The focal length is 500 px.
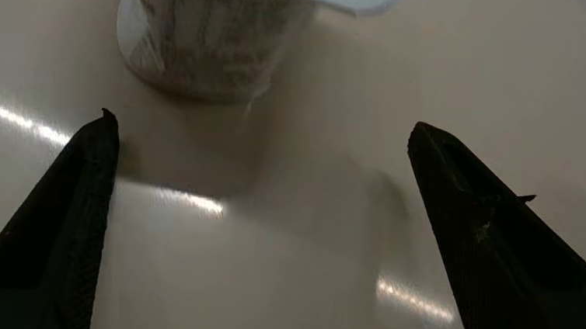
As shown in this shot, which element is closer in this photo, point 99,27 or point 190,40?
point 190,40

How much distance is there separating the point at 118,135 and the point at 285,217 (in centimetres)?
4.7

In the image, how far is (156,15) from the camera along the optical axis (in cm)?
10.0

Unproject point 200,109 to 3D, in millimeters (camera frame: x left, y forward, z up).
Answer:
(24, 132, 15)

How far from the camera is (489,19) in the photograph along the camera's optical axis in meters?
0.172

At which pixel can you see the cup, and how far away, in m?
(207, 39), 0.102 m

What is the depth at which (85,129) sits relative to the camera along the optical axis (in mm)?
103

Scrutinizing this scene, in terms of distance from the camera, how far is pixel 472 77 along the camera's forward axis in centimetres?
16.2

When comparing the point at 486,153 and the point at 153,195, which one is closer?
the point at 153,195

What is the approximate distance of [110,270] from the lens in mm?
114

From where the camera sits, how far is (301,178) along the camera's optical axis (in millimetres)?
136

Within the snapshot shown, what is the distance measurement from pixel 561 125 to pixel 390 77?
56 millimetres

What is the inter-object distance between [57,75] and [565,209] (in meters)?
0.146

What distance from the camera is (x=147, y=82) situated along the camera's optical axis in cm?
12.8

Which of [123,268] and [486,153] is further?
[486,153]

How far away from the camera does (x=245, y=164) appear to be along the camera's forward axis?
0.132 metres

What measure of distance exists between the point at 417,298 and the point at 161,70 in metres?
0.086

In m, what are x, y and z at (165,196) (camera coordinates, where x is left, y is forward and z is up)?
(0.031, 0.123, -0.008)
